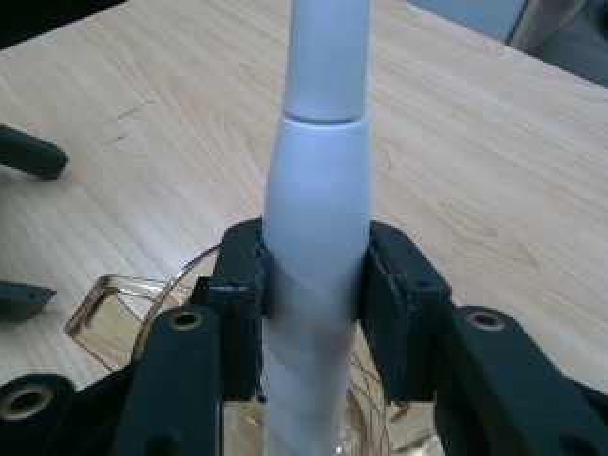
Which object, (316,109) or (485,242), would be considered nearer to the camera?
(316,109)

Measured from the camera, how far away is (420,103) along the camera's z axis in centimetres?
30.5

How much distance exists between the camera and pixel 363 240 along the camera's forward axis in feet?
0.301

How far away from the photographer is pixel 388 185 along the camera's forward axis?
0.850 feet

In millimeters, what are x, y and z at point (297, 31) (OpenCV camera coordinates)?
(-1, -36, 75)

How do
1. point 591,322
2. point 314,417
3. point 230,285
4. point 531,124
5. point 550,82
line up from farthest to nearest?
point 550,82
point 531,124
point 591,322
point 314,417
point 230,285

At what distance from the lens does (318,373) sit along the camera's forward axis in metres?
0.099

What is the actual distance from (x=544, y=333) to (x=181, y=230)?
0.639 ft

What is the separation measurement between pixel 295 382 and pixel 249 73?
271 millimetres

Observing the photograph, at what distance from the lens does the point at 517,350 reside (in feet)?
0.211

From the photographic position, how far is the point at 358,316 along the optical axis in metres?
0.100

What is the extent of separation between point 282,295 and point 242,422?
109 mm

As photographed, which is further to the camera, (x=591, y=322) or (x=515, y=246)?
(x=515, y=246)

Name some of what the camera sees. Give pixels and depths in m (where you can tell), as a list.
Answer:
- white toothbrush (316,190): 0.082 m
- amber glass cup (103,318)

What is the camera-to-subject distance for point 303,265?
0.289 feet

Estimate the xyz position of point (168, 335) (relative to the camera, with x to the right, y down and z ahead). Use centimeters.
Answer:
(-2.2, 1.7, 6.5)

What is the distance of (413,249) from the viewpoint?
0.297 ft

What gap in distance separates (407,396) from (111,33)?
38.3 centimetres
